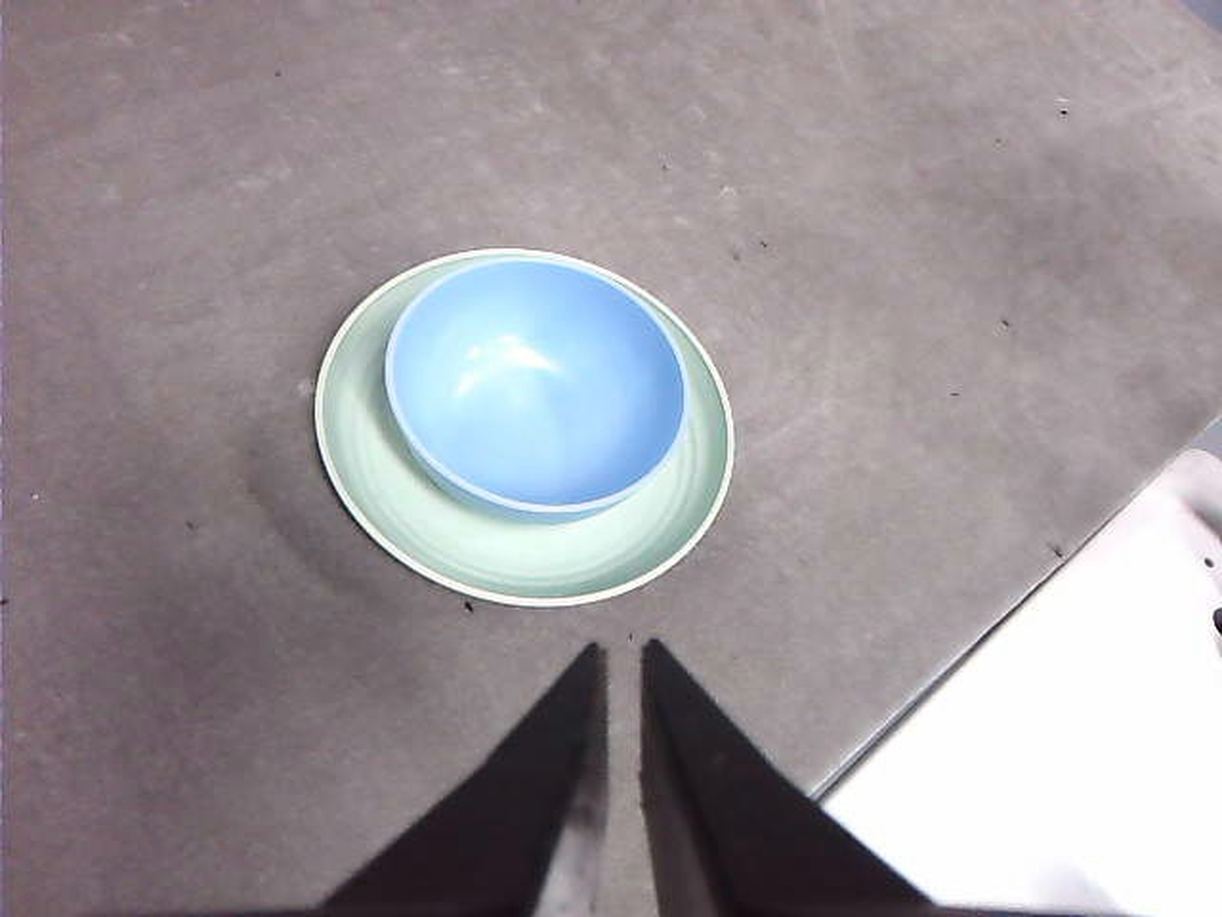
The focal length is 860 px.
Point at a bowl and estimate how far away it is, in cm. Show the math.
Position in the image: (537, 383)
Endpoints: (410, 450), (660, 325)
Apparent span = √((660 - 410)² + (450 - 325)²) = 280 px
True span ≈ 13.8 cm
Distance from the camera = focal length · true span / apparent span = 860 · 13.8 / 280 = 42.4 cm
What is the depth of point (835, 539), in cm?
44.7
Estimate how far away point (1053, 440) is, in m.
0.516
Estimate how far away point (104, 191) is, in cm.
45.1
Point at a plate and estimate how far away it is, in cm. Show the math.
Position in the image: (510, 562)
Endpoints: (316, 426), (732, 426)
Apparent span = 732 - 316 = 416 px
True span ≈ 20.2 cm
Distance from the camera = focal length · true span / apparent span = 860 · 20.2 / 416 = 41.8 cm
